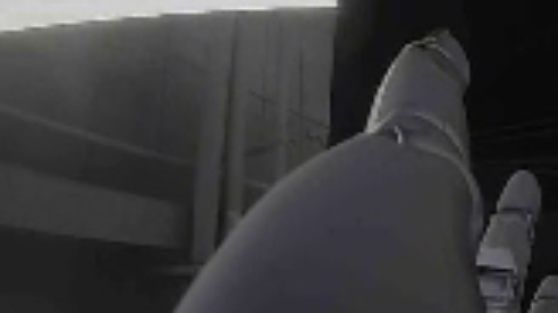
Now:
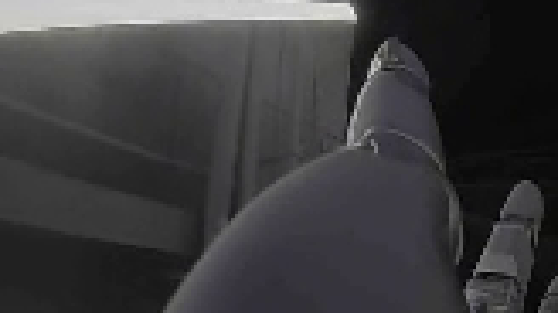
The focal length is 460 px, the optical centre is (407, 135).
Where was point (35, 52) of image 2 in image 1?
[18, 53]
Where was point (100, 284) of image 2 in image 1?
[91, 282]
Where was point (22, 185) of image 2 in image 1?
[9, 187]
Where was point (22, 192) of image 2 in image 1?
[9, 194]
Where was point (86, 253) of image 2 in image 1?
[76, 252]
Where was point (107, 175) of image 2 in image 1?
[94, 172]
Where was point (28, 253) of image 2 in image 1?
[18, 255]
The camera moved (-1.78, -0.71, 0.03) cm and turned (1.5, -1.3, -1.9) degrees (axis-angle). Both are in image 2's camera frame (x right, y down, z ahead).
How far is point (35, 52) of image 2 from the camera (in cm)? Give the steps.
In image 1: (18, 53)
Lens distortion: too large to triangulate
Depth by eye ≈ 171.0 cm
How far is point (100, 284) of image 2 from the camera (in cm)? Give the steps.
In image 1: (91, 282)
Lens distortion: too large to triangulate
Depth by eye ≈ 182.3 cm
